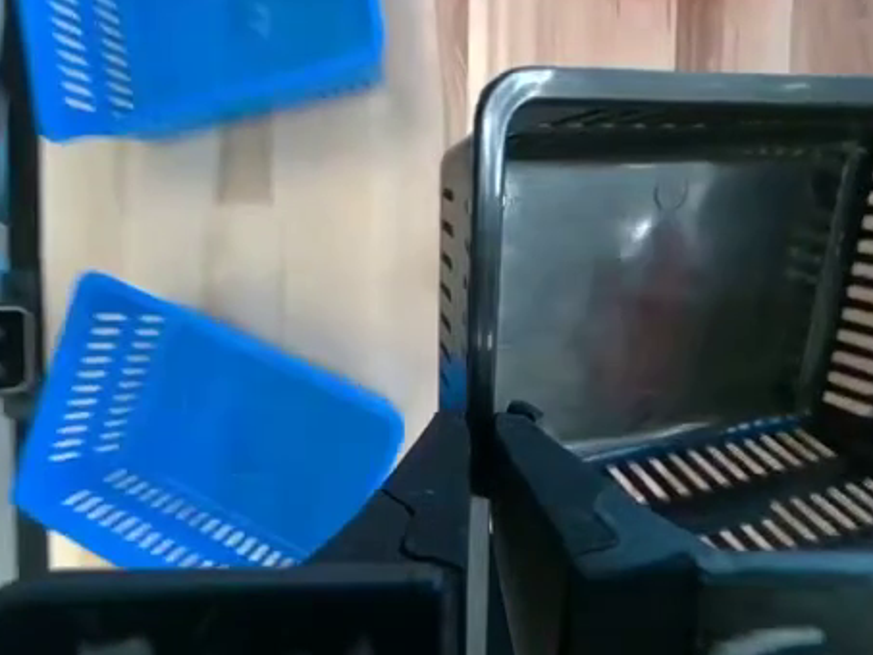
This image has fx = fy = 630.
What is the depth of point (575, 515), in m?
0.068
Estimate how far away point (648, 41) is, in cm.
26.0
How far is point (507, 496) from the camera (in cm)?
8.2
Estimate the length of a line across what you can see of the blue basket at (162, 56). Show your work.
Physical size: about 14.4 cm
Edges: (29, 60), (380, 60)
Apparent size = 380 - 29 = 351 px
